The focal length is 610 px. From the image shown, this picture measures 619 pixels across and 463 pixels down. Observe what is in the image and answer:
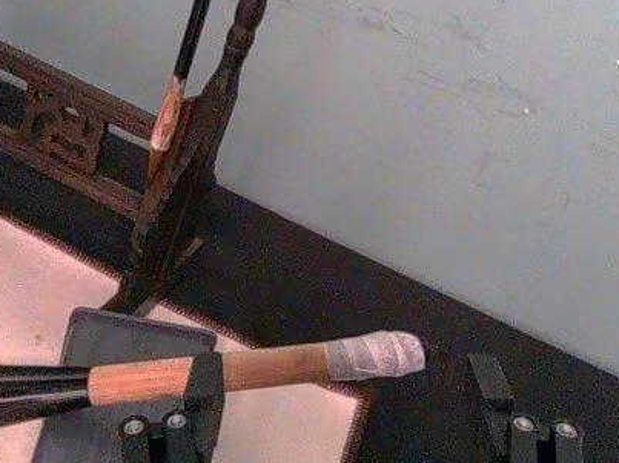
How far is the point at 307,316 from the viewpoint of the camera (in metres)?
0.394

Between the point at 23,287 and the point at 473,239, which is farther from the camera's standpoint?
the point at 473,239

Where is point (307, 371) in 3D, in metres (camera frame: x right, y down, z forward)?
(0.000, 0.047, 0.209)

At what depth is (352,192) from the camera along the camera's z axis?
46.7 cm

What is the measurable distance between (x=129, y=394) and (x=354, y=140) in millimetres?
286

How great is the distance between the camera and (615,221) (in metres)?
0.420

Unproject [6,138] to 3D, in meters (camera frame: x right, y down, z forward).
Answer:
(-0.165, -0.051, 0.328)

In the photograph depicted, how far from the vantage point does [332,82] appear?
43.4 cm

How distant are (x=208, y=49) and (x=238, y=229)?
0.139 meters

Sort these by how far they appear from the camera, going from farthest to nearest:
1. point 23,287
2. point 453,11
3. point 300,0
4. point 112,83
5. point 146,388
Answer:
1. point 112,83
2. point 300,0
3. point 453,11
4. point 23,287
5. point 146,388

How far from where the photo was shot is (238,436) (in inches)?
11.72

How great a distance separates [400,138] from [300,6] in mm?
119

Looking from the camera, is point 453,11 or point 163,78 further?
point 163,78

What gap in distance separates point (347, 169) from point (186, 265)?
152mm

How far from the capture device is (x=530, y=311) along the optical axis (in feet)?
1.535

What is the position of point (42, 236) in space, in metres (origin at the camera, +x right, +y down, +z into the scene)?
(-0.157, 0.003, 0.358)

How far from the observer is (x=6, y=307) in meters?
0.311

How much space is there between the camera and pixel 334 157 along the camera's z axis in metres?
0.459

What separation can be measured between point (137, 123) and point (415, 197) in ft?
0.749

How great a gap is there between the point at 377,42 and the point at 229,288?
0.196 m

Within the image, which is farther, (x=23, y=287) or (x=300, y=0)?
(x=300, y=0)

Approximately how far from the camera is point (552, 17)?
1.228ft

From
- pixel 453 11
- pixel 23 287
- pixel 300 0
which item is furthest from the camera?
pixel 300 0
